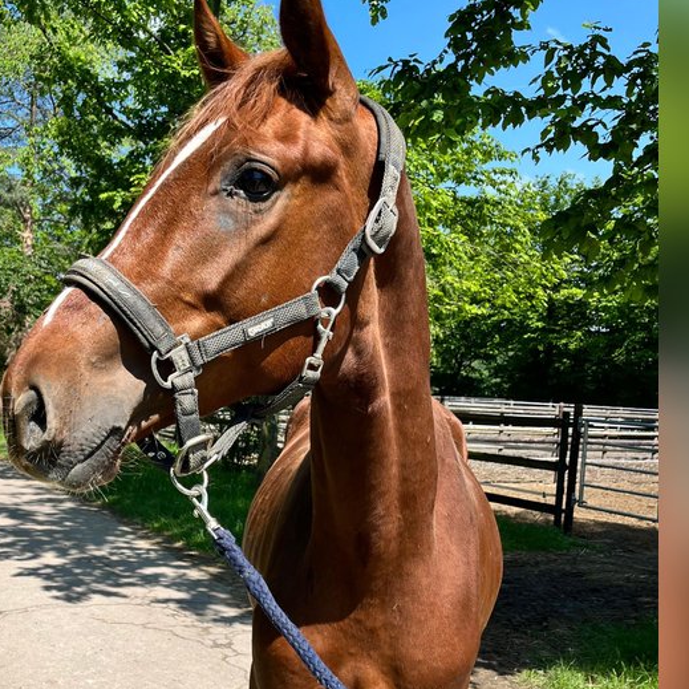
How far is the grey halter located at (258,327) from me, looking through this camera?
[A] 1539 millimeters
[B] 918 millimeters
Answer: [B] 918 millimeters
How far apart are the grey halter located at (258,327) and the spot at (211,333) in real space, point to point?
[A] 47 millimeters
[B] 23 millimeters
Answer: [A] 47 millimeters
camera to the spot at (133,274) distance pls
[A] 634 millimeters
[B] 309 millimeters
[C] 907 millimeters
[D] 443 millimeters
Answer: [C] 907 millimeters
Does the spot at (141,406) sit beyond the 400 millimeters mark from the camera?
[A] No
[B] Yes
Answer: [B] Yes
